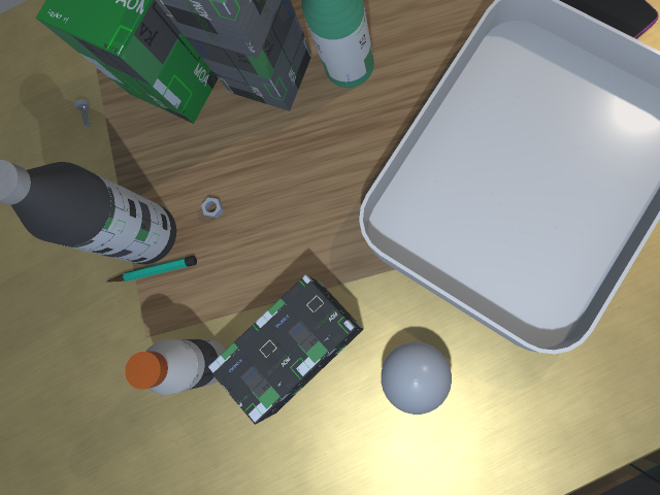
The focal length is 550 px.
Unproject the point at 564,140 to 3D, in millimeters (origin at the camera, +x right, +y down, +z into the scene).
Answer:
(243, -110, 551)

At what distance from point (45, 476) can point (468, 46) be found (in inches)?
24.41

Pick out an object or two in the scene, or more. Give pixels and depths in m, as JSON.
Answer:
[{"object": "box", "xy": [285, 349], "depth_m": 0.497}, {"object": "bottle", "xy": [173, 365], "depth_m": 0.475}]

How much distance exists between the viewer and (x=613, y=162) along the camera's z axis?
54.0 centimetres

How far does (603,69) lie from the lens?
21.88 inches

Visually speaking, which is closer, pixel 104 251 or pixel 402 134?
pixel 104 251

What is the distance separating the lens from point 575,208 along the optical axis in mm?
539

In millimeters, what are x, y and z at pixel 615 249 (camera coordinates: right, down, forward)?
(284, 2, 526)

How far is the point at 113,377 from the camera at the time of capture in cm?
59.9

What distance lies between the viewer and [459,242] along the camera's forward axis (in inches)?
21.80

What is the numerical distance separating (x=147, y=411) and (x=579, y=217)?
1.597ft

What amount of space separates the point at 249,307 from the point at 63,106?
327mm

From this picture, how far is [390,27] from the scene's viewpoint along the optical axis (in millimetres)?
606

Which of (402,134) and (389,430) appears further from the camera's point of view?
(402,134)

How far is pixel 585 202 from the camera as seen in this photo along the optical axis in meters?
0.538

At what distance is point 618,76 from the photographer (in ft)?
1.811

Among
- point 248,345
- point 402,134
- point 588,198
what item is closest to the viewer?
point 248,345

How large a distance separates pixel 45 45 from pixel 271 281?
0.399 metres
